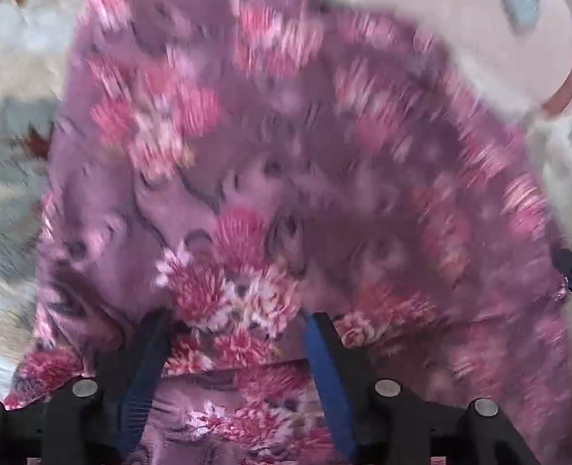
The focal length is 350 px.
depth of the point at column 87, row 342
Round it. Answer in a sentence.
Seen from the camera, the point at column 87, row 342 lies at a depth of 9 cm.
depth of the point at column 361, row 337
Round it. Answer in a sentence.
Seen from the camera, the point at column 361, row 337 lies at a depth of 15 cm.
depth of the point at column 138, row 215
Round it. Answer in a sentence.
Seen from the camera, the point at column 138, row 215 lies at a depth of 12 cm.
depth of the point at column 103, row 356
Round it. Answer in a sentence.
Seen from the camera, the point at column 103, row 356 lies at a depth of 8 cm.
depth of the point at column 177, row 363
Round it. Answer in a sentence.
Seen from the camera, the point at column 177, row 363 lies at a depth of 11 cm.
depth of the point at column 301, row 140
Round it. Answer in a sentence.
Seen from the camera, the point at column 301, row 140 lies at a depth of 17 cm.
